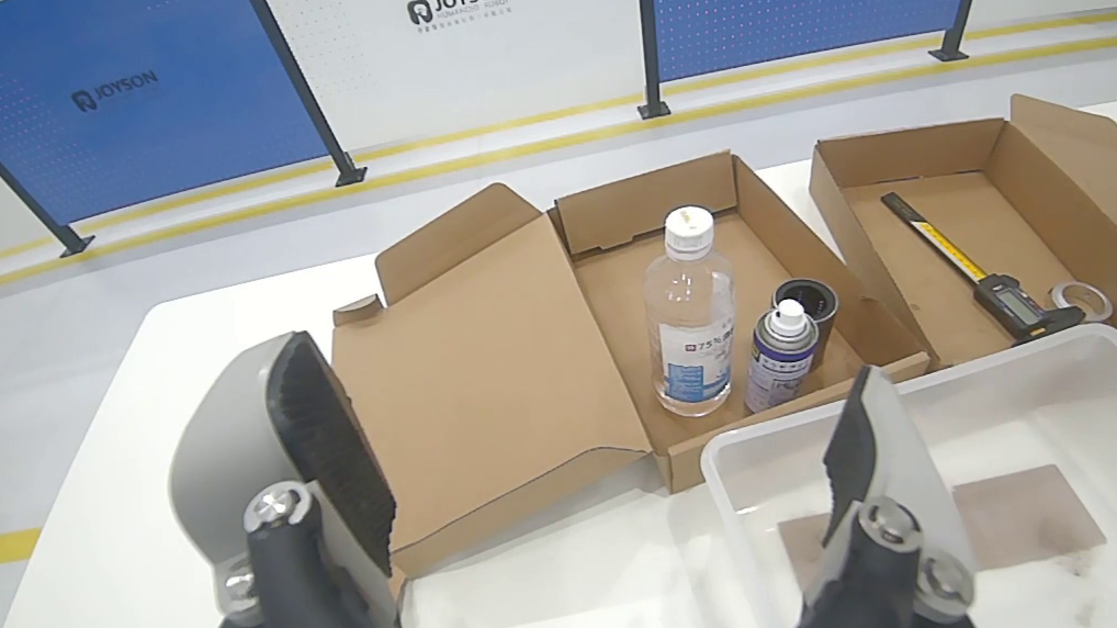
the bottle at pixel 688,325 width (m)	0.062
